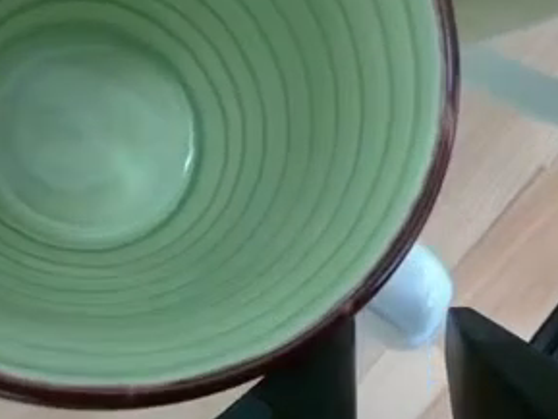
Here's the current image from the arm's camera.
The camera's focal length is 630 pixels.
What's the depth to pixel x=512, y=290?
[A] 59.2 cm
[B] 28.3 cm
[C] 13.5 cm
B
What depth does the camera see pixel x=518, y=126 at?
[A] 28.7 cm
[B] 46.3 cm
A
Depth check: is pixel x=452, y=172 in front of pixel x=466, y=391 from the camera's point of view?
[A] Yes
[B] No
B
Give me the depth of pixel x=518, y=138.
[A] 28.7 cm
[B] 55.6 cm
[C] 107.5 cm
A
